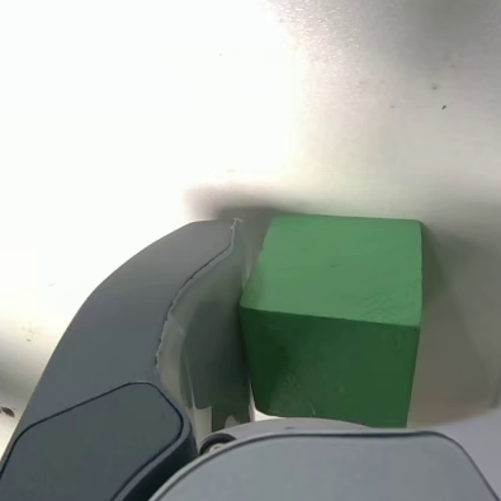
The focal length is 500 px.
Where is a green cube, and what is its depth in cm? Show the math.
Position in the image: (335, 316)
Edge pixels: (240, 315), (420, 324)
Span in the image = sqrt((420 - 240)**2 + (324 - 315)**2) = 180 px
Real span ~ 3.8 cm
Depth = focal length * real span / span in the image = 500 * 3.8 / 180 = 10.6 cm
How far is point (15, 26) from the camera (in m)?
0.127
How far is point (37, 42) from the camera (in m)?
0.128
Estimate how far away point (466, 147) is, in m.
0.115
